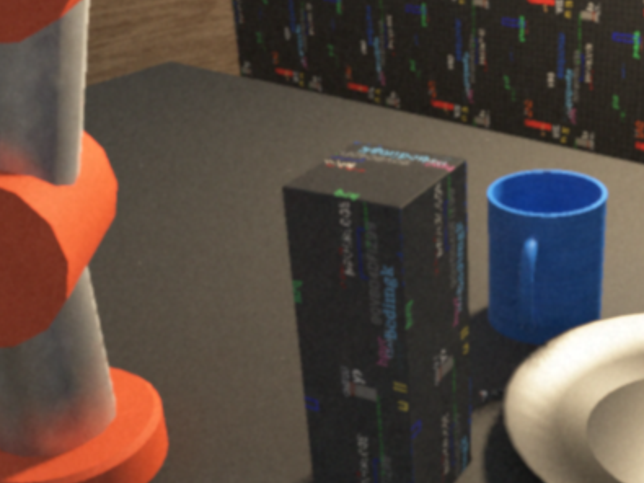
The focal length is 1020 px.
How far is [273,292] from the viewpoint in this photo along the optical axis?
0.856m

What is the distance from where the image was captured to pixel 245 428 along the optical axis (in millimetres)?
683

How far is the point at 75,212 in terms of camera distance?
56.4cm

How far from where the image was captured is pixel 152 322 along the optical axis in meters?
0.827

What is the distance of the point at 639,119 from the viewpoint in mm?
1192

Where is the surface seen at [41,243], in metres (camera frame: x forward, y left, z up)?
(0.534, 0.145, -0.001)

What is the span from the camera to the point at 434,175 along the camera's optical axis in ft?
1.721

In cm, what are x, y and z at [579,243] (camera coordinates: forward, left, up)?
(71.4, -18.2, -0.2)

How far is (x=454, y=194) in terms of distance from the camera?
53.9cm

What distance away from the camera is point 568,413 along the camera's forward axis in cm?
65.3

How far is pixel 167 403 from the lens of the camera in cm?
71.7
